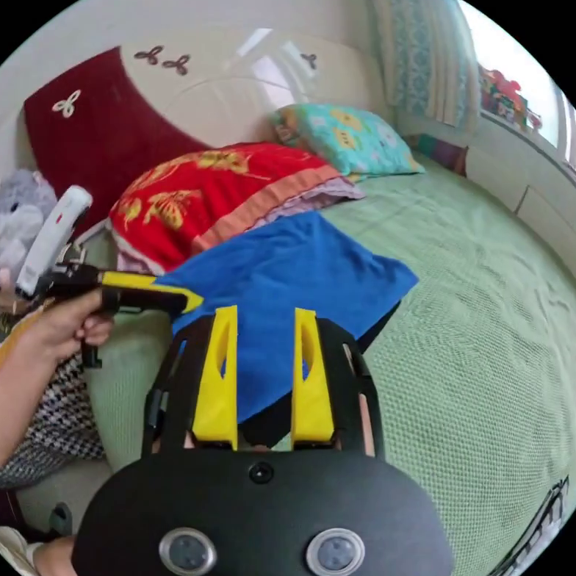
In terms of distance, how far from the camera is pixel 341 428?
0.056 metres

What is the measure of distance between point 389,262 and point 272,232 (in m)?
0.178

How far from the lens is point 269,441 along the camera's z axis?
15.2 cm

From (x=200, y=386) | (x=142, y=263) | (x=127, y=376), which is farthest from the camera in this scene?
(x=142, y=263)

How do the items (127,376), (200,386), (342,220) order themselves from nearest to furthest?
(200,386)
(127,376)
(342,220)

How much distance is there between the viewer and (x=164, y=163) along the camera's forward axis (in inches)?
15.91

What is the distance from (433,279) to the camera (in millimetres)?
315

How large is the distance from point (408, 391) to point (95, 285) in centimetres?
35.5

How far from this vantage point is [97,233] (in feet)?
1.469

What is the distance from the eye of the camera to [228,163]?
390 millimetres

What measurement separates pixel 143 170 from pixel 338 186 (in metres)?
0.535

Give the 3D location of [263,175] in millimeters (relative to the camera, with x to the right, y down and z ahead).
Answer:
(-48, -242, 407)

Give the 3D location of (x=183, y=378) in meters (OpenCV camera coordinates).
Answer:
(-0.041, 0.034, 0.068)

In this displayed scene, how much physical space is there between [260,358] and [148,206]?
13.97 inches

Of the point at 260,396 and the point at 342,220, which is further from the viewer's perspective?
the point at 342,220

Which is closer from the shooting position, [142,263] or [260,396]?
[260,396]

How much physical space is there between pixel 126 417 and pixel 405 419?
34.2 cm

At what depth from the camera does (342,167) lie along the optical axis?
0.507 meters

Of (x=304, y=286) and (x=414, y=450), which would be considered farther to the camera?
(x=304, y=286)

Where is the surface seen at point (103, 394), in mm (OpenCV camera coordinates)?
(-271, 147, 196)

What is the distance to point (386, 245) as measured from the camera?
37.9 cm

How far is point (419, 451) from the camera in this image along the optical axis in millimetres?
146

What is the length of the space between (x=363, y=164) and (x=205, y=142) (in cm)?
47.9
